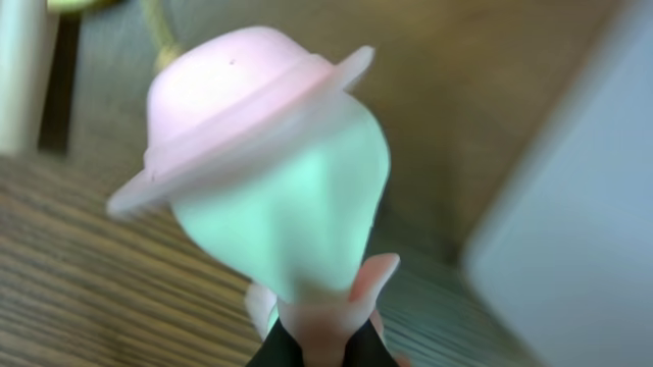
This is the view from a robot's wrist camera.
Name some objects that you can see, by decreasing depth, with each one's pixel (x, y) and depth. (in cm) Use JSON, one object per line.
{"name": "white plastic object", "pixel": [563, 257], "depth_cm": 18.7}
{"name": "white plastic object", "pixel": [28, 32], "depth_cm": 10.4}

